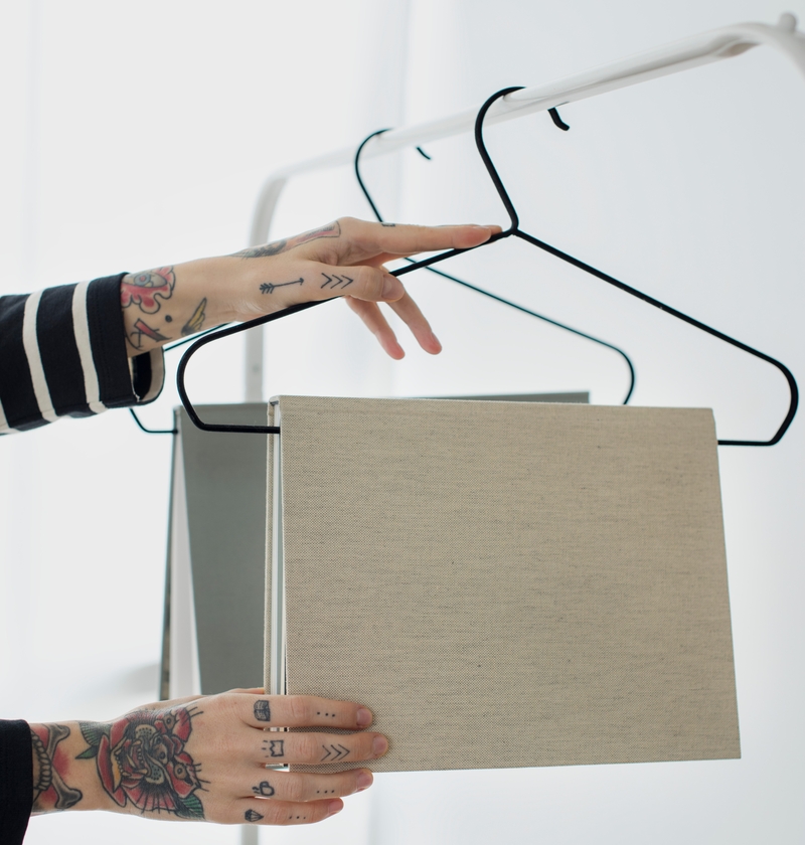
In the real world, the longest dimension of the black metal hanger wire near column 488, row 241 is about 0.405 m.
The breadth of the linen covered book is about 0.306 m.
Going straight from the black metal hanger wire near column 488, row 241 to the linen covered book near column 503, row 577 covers 0.234 m.
